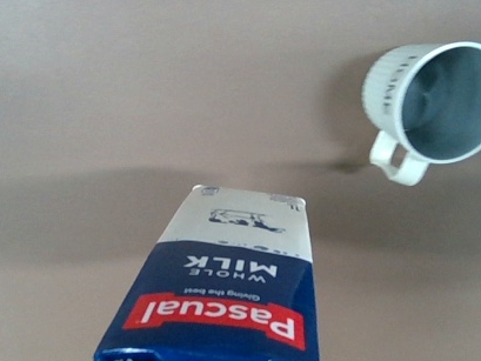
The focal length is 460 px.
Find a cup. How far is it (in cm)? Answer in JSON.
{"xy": [436, 99], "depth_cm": 38.9}
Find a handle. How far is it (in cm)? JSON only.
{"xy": [413, 167], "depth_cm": 35.9}
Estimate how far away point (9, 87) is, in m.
0.398
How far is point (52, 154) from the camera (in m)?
0.424
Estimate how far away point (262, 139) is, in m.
0.421
